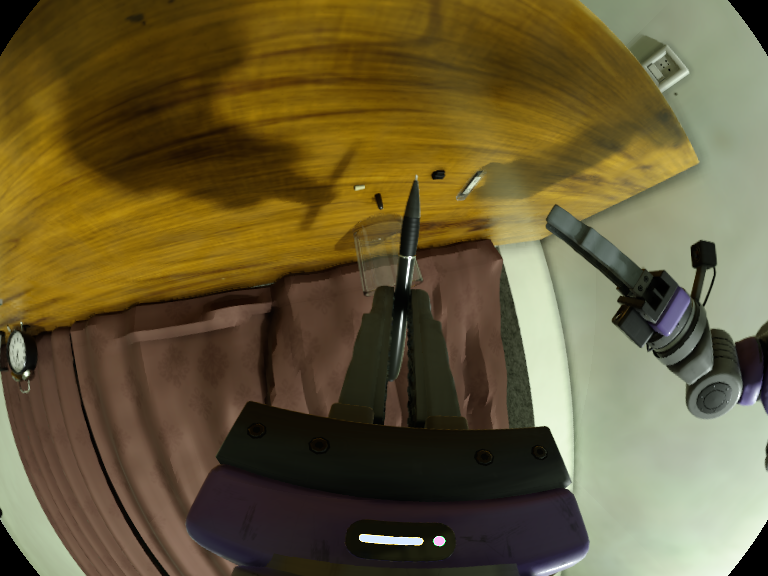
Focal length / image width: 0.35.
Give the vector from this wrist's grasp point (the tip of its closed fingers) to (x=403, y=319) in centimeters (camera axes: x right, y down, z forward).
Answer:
(0.1, 1.2, -0.5)

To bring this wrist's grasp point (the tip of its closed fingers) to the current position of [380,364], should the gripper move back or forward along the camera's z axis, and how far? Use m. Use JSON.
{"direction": "back", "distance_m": 0.072}

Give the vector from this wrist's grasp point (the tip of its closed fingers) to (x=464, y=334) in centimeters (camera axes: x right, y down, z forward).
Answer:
(16.3, 9.3, 39.4)

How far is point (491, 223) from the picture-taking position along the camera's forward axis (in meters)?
0.482

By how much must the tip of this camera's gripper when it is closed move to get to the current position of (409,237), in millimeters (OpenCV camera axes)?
(3, -34, -25)

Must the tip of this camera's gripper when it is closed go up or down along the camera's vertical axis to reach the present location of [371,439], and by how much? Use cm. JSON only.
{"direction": "down", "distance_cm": 2.7}

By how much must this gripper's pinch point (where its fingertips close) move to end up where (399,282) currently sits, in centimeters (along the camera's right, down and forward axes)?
(-0.2, -1.0, -1.3)

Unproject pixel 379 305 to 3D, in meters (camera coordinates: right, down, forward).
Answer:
(-0.002, 0.009, 0.139)

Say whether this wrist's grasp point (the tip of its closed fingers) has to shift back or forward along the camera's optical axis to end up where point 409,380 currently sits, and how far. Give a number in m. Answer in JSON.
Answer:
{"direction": "back", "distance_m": 0.066}

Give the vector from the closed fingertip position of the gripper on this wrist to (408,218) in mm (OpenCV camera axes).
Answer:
(2, -44, -28)

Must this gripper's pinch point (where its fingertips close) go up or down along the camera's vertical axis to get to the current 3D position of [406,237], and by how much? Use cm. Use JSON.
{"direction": "up", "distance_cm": 3.4}

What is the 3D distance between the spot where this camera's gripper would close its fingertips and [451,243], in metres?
0.445

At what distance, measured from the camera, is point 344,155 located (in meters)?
0.194

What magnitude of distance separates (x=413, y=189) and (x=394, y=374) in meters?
0.119

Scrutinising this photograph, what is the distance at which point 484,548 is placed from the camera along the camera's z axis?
1.15 inches

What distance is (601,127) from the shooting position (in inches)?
7.11

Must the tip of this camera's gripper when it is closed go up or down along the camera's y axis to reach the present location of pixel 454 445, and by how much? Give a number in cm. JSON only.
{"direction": "down", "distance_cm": 2.9}

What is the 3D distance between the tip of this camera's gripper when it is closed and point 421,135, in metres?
0.129
